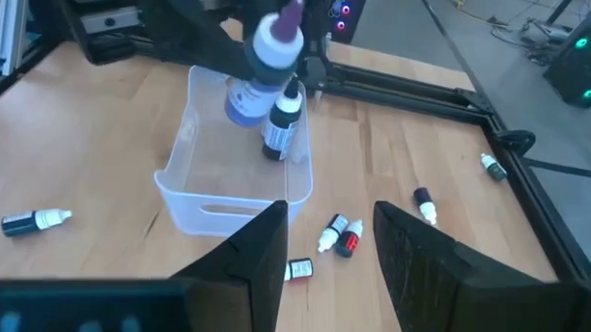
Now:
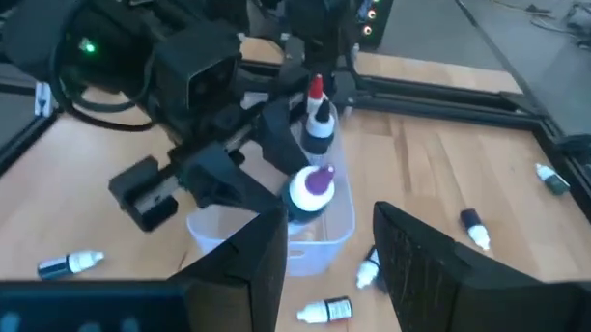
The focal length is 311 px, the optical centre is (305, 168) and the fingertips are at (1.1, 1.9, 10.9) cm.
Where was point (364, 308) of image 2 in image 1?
[324, 270]
